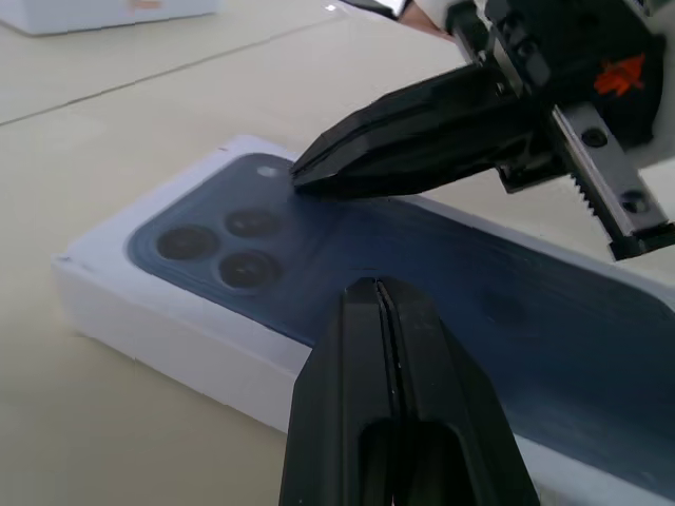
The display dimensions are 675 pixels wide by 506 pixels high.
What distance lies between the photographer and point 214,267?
10.9 centimetres

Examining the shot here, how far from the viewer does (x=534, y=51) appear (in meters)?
0.115

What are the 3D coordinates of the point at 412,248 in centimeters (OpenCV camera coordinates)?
(2.4, -0.2, 13.3)

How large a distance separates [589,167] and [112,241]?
12.8 centimetres

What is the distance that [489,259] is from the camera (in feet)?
0.445

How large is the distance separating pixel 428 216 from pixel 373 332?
0.293 feet

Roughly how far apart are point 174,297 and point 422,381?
0.065 meters

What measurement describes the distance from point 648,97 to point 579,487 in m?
0.106

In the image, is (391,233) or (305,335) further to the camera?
(391,233)

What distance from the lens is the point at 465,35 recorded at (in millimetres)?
142

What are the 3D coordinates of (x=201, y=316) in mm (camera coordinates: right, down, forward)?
(-32, 15, 97)

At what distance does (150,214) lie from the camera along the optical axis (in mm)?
119

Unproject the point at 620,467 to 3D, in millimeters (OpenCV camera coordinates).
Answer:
(60, 45, 86)

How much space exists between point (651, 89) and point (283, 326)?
0.399 feet

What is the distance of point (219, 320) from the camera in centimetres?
9.7

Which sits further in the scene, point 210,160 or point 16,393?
point 210,160

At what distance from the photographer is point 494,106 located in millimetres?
123

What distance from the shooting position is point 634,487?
83mm

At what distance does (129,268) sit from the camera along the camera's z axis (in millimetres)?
103
